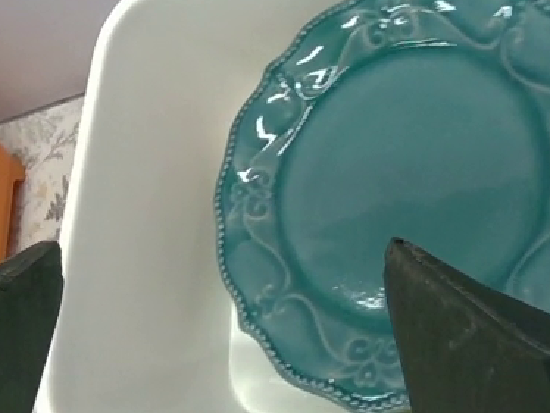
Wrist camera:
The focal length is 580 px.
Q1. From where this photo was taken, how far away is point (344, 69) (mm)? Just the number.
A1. 307

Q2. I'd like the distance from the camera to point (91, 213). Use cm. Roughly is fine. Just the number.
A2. 33

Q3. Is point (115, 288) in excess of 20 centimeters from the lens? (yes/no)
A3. yes

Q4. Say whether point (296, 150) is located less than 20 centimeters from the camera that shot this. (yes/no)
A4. no

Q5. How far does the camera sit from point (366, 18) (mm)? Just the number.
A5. 295

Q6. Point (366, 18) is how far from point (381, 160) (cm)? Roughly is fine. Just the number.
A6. 8

